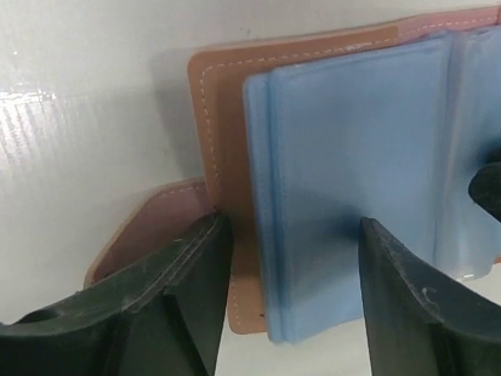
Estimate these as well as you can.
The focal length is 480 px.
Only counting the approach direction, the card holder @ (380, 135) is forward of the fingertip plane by 2.0cm.
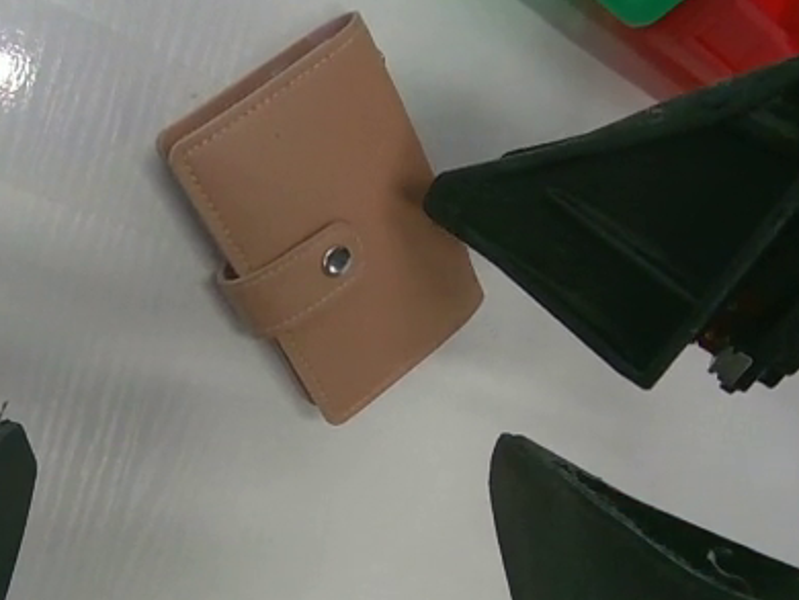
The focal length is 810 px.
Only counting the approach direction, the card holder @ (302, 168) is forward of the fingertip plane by 10.2cm.
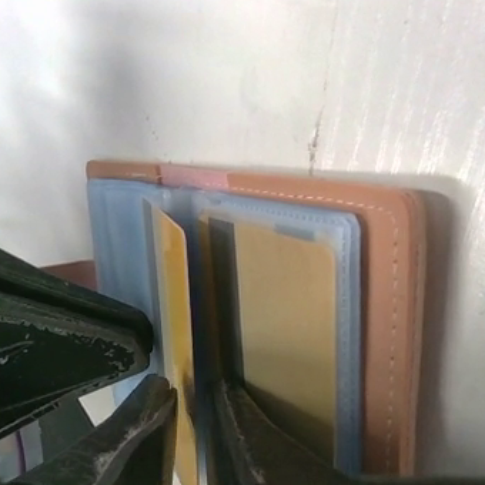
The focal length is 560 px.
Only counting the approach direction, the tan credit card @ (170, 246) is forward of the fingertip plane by 2.9cm.
